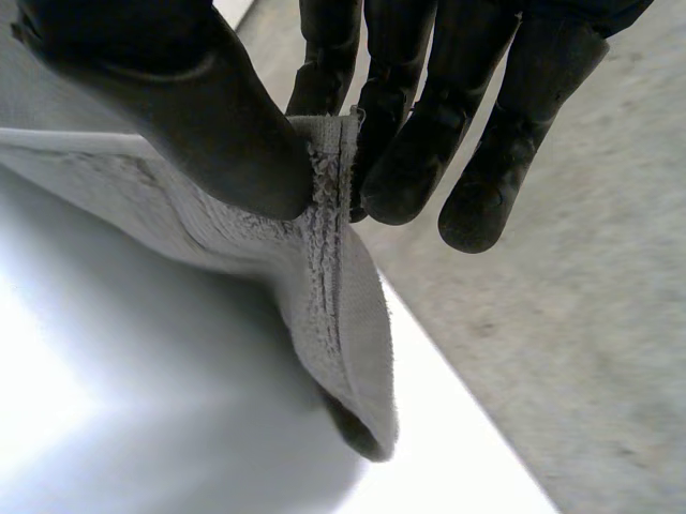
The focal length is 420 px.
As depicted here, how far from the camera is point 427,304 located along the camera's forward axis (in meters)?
0.618

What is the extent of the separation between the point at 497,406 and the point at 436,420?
13.5 centimetres

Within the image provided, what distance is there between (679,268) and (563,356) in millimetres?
158

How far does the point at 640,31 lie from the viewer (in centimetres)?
49.7

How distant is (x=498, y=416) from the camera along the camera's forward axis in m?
0.551

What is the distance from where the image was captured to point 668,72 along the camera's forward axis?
1.571ft

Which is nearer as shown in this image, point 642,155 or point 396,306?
point 642,155

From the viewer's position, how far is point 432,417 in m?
0.462

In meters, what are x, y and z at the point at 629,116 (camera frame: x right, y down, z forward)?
(0.345, -0.163, 0.496)

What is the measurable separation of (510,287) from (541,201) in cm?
11.8

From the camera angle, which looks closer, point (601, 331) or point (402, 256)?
point (601, 331)

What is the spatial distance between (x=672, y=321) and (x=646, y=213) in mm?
123

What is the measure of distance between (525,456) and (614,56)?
0.509 metres

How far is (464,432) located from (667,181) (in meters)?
0.366

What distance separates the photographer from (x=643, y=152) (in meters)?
0.485

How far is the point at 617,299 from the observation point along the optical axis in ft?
1.601

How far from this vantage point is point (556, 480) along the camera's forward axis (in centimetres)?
50.9

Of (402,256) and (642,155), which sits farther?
(402,256)

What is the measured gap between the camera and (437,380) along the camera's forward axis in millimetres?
535

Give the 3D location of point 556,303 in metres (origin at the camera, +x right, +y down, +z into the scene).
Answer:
(0.271, 0.063, 0.523)

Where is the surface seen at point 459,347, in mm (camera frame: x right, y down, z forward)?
(167, 131, 587)
